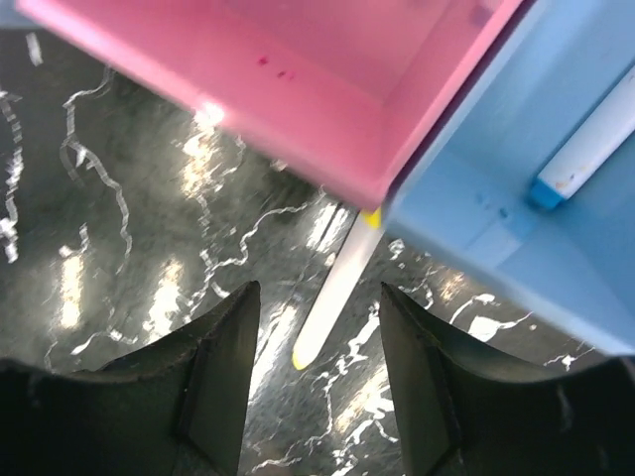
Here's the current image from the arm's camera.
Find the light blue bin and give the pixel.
(496, 228)
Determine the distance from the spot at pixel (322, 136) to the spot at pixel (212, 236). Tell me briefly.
11.2 cm
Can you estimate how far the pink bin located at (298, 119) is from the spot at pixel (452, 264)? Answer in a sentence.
The distance is about 4.4 cm.
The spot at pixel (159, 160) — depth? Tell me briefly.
About 16.4 cm from the camera.
